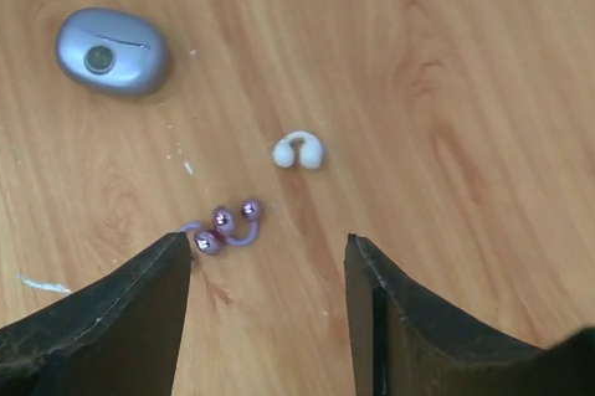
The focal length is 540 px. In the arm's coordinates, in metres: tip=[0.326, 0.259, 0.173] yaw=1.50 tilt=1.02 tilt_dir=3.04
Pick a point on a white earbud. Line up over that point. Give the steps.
White earbud: at (283, 157)
Spot straight below the gripper: (263, 257)
Error right in the picture ≈ 0.011 m
Error up in the picture ≈ 0.058 m
Picture right, in the arm's axes = (cos(yaw), sin(yaw)) = (cos(1.50), sin(1.50)) = (0.071, 0.997)
Picture up, in the arm's axes = (-sin(yaw), cos(yaw)) = (-0.997, 0.071)
Move = error right * picture right + error up * picture up = 0.011 * (0.071, 0.997) + 0.058 * (-0.997, 0.071) = (-0.057, 0.015) m
Target = tip + move = (0.326, 0.259) + (-0.057, 0.015) = (0.269, 0.274) m
Length of the move = sqrt((-0.057)^2 + 0.015^2) = 0.059 m
Lined up to begin with (within 0.02 m)? 0.059 >= 0.02, so no
